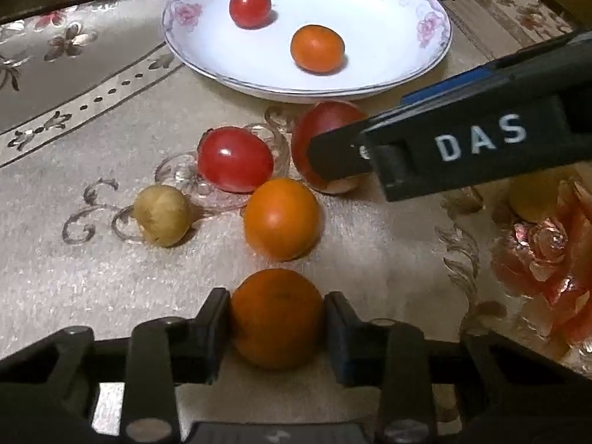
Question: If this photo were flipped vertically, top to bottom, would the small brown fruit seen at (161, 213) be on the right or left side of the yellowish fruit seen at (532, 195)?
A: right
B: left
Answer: B

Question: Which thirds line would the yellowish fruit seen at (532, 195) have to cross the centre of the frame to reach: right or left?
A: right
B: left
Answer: B

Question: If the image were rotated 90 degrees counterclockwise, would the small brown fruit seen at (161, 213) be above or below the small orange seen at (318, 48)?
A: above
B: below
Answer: B

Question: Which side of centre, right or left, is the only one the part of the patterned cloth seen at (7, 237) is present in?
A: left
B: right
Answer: A

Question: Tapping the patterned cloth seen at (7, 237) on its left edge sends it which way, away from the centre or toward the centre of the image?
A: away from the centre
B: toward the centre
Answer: B

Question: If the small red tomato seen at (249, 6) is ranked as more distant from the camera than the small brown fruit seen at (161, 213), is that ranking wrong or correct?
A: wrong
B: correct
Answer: B

